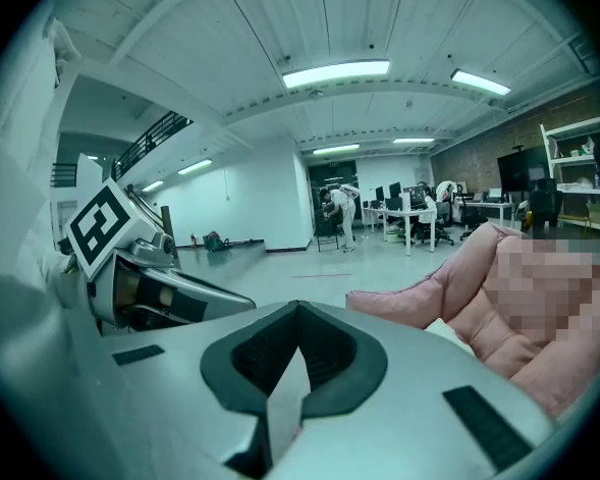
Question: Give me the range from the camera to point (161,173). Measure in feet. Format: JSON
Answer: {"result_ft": 12.1}

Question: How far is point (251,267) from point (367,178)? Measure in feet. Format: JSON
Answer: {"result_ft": 14.0}

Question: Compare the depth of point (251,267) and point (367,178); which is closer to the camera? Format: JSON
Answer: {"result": "point (251,267)"}

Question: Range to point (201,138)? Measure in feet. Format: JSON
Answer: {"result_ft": 8.5}

